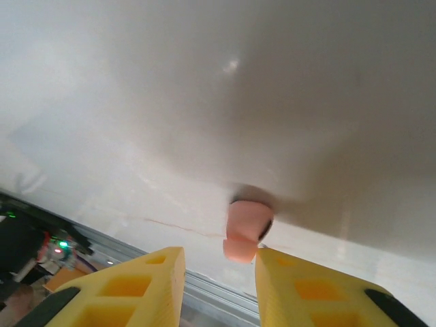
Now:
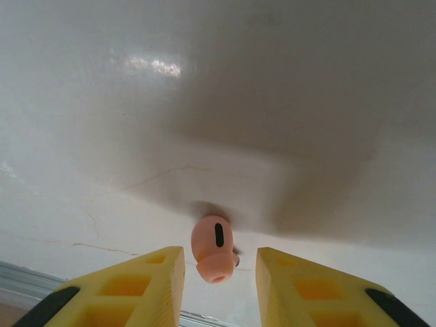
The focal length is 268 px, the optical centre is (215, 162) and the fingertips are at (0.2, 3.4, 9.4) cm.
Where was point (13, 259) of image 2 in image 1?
[108, 232]
